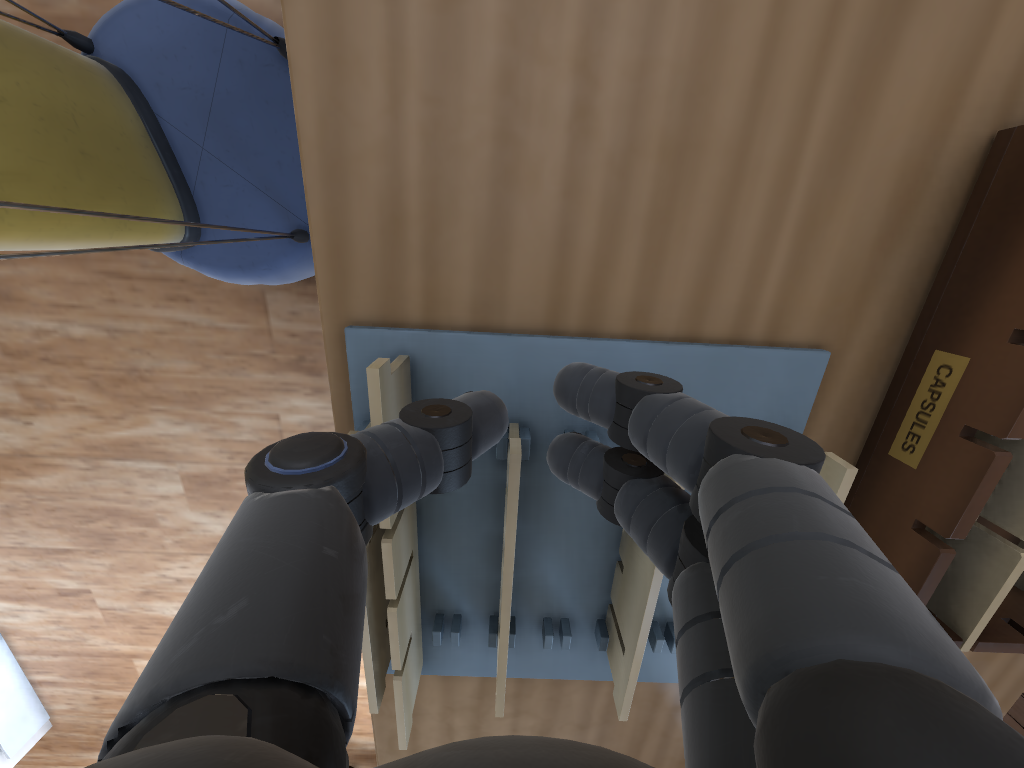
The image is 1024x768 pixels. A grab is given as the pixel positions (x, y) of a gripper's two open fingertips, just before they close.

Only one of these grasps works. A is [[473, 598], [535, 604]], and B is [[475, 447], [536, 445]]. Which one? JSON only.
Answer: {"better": "A", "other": "off_balance"}

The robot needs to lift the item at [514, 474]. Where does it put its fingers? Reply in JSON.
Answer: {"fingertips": [[487, 565], [526, 566]]}

